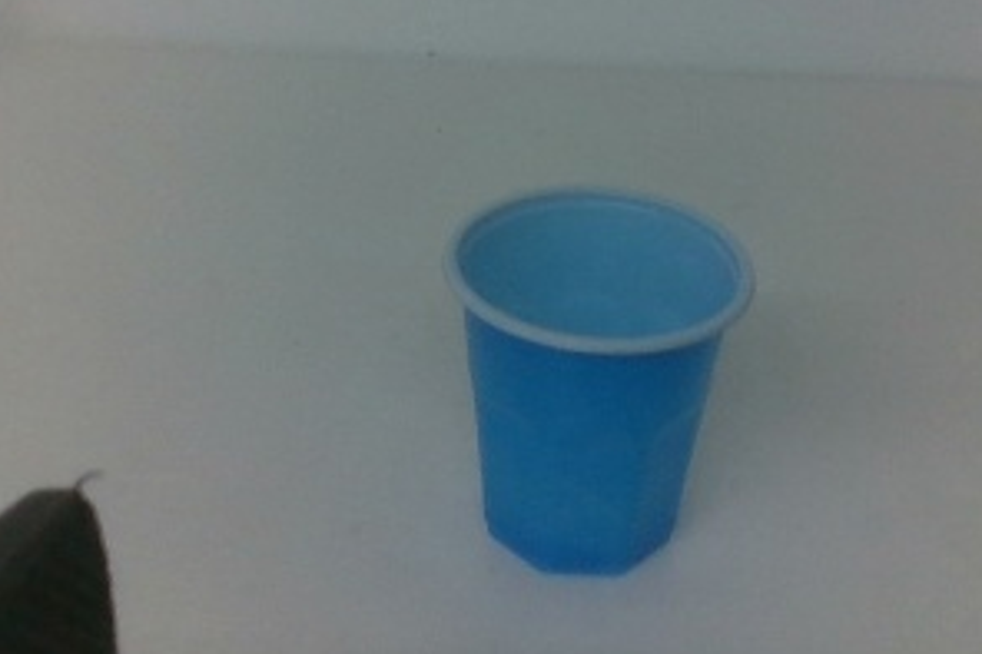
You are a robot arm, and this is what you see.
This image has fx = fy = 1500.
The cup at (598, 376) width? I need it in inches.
2 inches.

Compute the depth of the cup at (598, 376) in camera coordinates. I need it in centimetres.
33 centimetres.

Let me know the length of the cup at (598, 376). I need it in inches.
4 inches.

